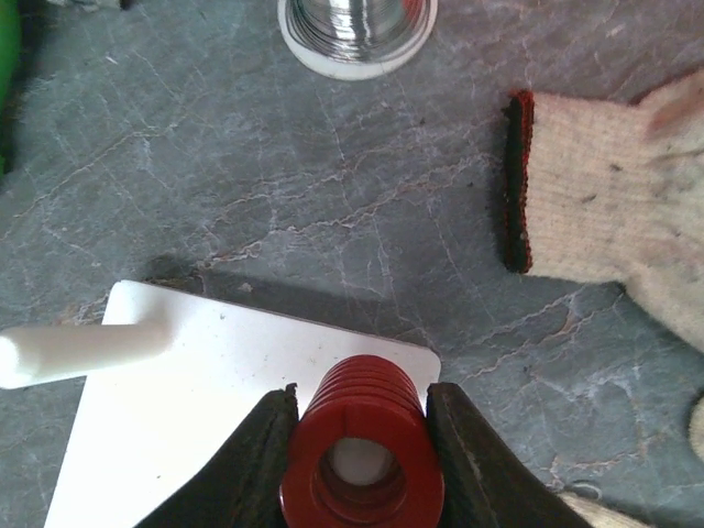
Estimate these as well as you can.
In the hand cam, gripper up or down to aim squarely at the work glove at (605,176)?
up
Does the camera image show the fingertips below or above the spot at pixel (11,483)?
above
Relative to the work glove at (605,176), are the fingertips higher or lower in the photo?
lower
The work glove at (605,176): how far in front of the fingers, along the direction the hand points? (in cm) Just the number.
7.7
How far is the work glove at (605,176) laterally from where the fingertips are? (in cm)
right: 8.7
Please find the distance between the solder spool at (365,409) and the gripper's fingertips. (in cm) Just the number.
1.9
